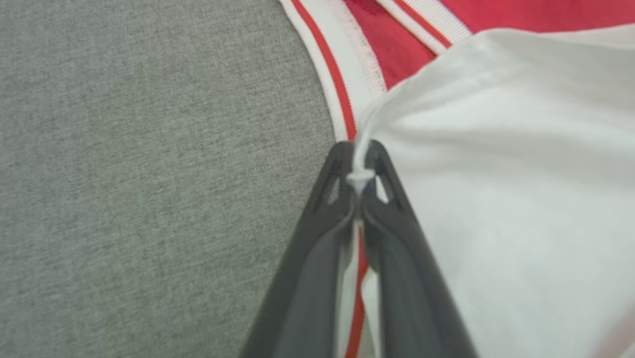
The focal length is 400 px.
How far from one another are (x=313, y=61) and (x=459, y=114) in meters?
0.06

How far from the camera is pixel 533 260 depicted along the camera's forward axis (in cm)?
11.9

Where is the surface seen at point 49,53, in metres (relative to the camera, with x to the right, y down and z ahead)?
(-0.106, -0.049, 0.153)

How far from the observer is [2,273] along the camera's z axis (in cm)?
13.7

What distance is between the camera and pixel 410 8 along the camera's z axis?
139mm

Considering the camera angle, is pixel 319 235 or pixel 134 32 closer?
pixel 319 235

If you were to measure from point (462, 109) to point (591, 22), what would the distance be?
65mm

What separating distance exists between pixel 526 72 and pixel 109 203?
14.8 centimetres

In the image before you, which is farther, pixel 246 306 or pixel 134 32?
pixel 134 32

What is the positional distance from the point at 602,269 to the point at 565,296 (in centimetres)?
1.5

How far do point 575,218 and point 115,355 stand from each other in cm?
15.0

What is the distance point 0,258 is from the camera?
138mm

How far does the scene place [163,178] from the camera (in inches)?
5.47

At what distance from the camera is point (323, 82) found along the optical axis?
0.14m

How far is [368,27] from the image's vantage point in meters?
0.14

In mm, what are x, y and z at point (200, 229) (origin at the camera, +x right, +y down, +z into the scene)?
(-38, 16, 135)

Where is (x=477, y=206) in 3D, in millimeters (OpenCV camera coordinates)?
(51, 8, 123)

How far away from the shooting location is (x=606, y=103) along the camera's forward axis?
123 millimetres

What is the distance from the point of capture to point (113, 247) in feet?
0.45

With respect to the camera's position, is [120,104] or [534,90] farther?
[120,104]

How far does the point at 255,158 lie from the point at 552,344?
0.11m

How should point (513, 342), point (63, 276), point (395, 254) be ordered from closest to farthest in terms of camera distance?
point (395, 254) → point (513, 342) → point (63, 276)

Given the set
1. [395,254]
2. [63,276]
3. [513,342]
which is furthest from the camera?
[63,276]
